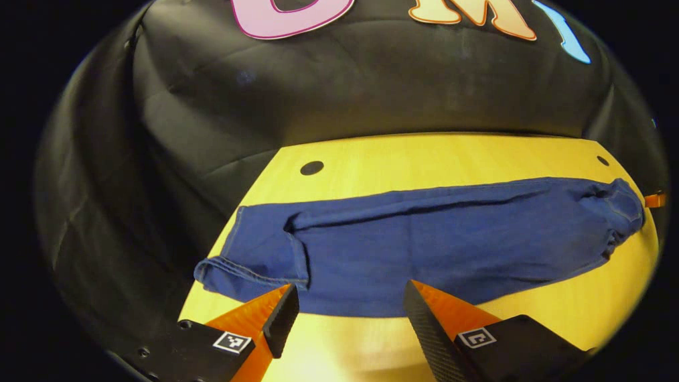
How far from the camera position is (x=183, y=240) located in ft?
1.596

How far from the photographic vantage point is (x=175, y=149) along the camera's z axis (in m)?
0.434

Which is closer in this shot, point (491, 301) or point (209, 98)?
point (491, 301)

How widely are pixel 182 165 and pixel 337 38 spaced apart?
19.98 inches

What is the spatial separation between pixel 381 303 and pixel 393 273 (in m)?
0.047

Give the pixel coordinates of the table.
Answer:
(429,157)

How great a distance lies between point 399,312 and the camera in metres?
0.200

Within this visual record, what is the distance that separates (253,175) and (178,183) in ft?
0.797

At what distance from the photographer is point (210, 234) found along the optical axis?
56.3 cm

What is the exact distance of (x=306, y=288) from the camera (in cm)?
25.1

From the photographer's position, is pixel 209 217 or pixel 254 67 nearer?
pixel 254 67

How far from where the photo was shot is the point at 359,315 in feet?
0.683

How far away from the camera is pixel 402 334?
0.584 ft

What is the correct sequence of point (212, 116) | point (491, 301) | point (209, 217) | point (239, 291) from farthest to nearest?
point (209, 217)
point (212, 116)
point (239, 291)
point (491, 301)

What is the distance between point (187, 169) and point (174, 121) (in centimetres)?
15.8

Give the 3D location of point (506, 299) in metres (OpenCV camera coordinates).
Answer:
(0.204, 0.149, 0.168)

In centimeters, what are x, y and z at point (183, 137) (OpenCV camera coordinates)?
(-38.9, -15.8, 41.6)

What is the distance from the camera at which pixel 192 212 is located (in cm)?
51.7
